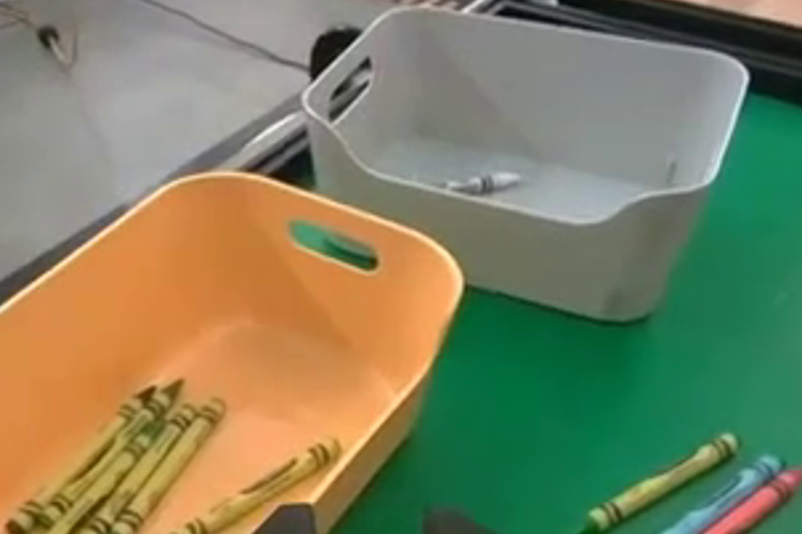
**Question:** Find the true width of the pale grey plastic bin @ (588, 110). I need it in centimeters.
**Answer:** I'd estimate 19.7 centimeters.

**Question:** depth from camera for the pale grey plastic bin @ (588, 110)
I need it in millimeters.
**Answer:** 478 millimeters from the camera.

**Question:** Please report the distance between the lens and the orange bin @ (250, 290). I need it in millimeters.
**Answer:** 411 millimeters, roughly.

